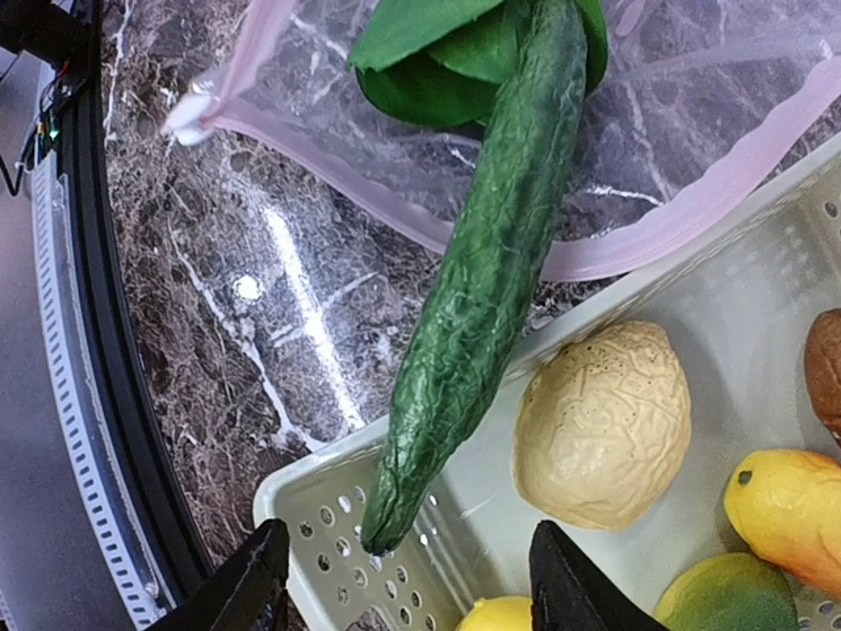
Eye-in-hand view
Should the hand be moved left or right to match up with the basket @ x=737, y=299?
Hmm, right.

What lateral offset do the fingertips have to make up to be aligned with the cucumber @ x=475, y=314?
0.6 in right to line up with the cucumber.

Would the gripper still be short of the basket @ x=737, y=299 after advancing 2 in in the direction it points? (Y/N)
Y

Exercise: find the lateral displacement from the fingertips to the lemon @ x=509, y=611.
1.7 in right, roughly.

Going 2 in along the direction the fingers point: short of the lemon @ x=509, y=611 still? (Y/N)
N

find the forward offset of the cucumber from the fingertips along the tool axis
Still 1.3 in.

